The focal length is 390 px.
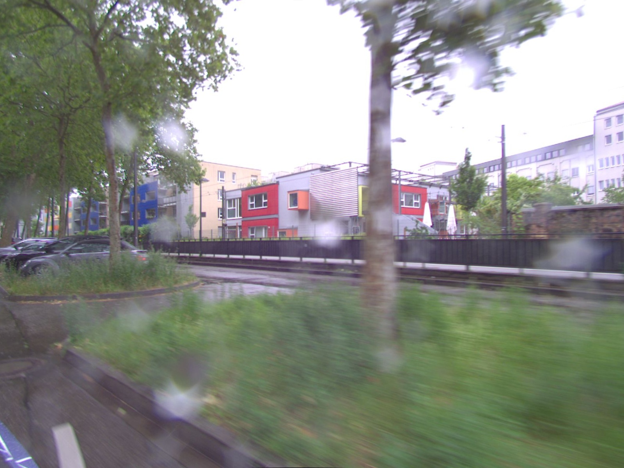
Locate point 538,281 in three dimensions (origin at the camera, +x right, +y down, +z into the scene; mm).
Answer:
(5454, 1118, 9582)

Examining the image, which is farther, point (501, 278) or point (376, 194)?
point (376, 194)

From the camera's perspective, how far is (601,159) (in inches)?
2693

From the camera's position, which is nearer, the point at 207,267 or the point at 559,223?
the point at 559,223

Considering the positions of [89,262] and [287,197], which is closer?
[89,262]

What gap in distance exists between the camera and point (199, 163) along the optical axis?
33229 mm

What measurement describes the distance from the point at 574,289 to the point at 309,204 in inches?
1141

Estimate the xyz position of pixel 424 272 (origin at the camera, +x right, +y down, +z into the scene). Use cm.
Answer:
(343, 114, 1197)

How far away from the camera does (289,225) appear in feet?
129

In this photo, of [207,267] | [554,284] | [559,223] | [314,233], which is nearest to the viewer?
[554,284]

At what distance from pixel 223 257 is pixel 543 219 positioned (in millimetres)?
16571

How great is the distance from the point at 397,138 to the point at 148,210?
64.1 metres

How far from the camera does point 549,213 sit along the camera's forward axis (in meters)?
18.0

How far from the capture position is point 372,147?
4.05 meters

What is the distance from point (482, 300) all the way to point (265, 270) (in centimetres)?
1219

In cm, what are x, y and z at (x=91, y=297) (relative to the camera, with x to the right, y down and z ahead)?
(-537, 150, 930)

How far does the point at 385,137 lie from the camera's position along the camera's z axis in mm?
3975

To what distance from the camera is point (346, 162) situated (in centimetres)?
3321

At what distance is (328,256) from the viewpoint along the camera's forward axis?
15284mm

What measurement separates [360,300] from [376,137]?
34.4 ft

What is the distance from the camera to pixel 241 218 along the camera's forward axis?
149 ft

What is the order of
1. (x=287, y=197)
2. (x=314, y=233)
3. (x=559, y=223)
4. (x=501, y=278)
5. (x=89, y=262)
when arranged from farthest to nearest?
(x=287, y=197) → (x=314, y=233) → (x=559, y=223) → (x=89, y=262) → (x=501, y=278)

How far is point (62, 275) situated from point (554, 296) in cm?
1234
